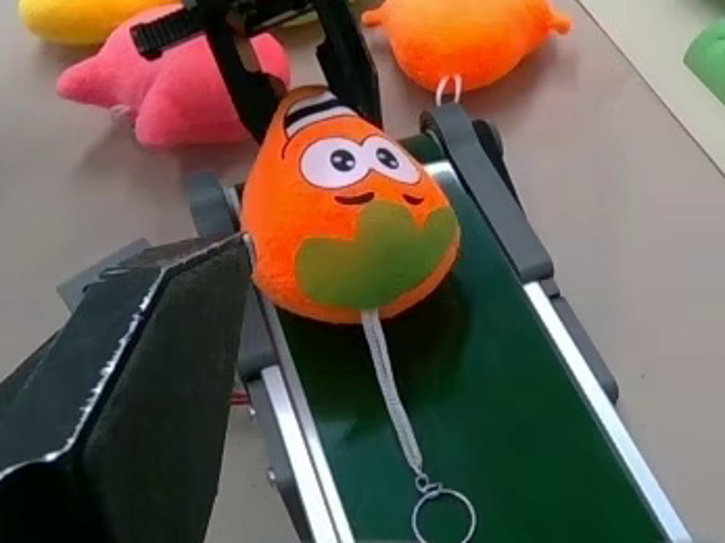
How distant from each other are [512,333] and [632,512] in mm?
66

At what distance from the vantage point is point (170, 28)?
284mm

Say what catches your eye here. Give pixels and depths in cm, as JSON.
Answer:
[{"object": "paler orange plush", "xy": [462, 28], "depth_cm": 39.4}]

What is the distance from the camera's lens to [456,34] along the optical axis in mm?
393

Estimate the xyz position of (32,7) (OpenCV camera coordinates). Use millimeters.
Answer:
(-172, -139, 442)

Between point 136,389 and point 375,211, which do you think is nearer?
point 136,389

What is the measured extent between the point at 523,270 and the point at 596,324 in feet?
0.26

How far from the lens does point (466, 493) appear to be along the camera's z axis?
236 millimetres

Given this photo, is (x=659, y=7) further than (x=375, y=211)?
Yes

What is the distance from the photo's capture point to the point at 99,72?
0.39 meters

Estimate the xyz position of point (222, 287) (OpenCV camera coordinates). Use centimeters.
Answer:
(-1.5, 0.2, 9.0)

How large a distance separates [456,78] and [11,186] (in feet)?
0.71

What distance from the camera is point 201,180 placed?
0.31 m

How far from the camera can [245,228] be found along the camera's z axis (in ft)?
0.81

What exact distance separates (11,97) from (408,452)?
317 mm

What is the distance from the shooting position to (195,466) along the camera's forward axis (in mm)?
83

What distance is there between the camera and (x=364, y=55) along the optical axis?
28.6 centimetres

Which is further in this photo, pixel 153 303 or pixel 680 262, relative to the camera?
pixel 680 262
